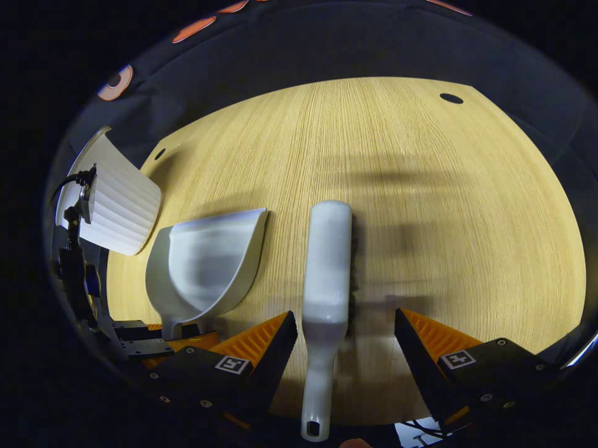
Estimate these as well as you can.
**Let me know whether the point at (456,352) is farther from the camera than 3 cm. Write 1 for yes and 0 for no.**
1

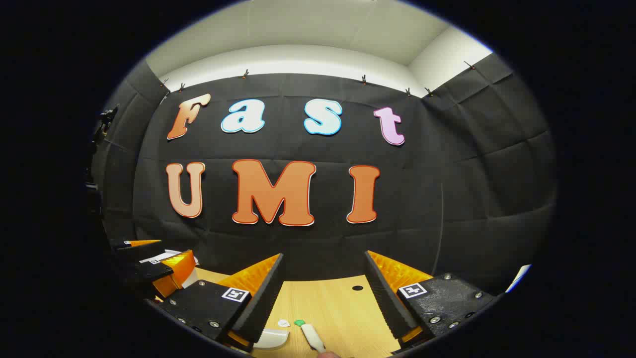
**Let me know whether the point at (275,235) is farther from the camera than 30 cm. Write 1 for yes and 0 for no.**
1

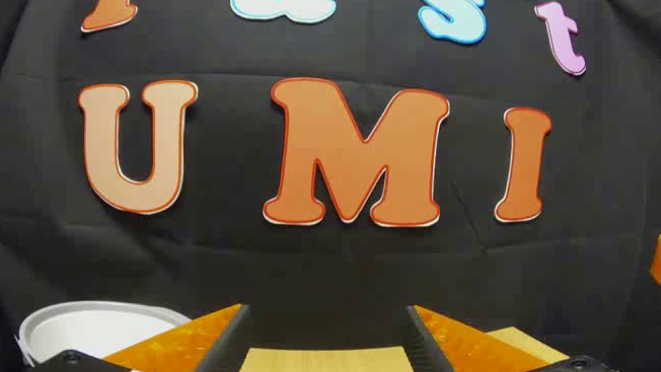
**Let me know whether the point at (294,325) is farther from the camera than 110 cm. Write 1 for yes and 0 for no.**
0

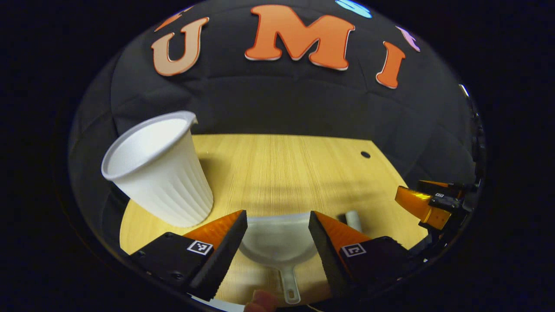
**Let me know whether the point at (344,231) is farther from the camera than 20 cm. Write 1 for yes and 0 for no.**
0

